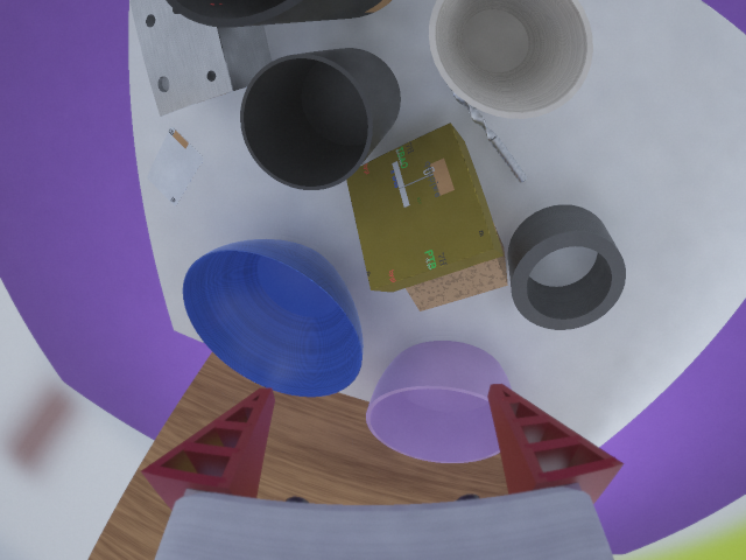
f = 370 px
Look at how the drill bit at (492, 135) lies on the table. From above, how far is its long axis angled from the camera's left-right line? Approx. 46 deg
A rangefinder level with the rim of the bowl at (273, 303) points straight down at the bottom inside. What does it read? Approx. 8.5 cm
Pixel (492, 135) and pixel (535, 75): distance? Approx. 7.6 cm
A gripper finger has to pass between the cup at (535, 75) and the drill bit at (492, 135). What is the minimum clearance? Approx. 1.9 cm
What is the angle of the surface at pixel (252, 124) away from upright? Approx. 0 deg
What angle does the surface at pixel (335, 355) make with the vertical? Approx. 29 deg
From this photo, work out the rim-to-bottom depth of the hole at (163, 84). Approx. 0.5 cm
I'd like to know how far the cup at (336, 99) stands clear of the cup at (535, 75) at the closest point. Approx. 4.4 cm
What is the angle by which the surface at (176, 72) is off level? Approx. 0 deg
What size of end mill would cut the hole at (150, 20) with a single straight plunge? Approx. 1.1 cm
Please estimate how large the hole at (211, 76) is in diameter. Approx. 0.8 cm
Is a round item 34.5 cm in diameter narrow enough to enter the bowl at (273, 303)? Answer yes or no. No
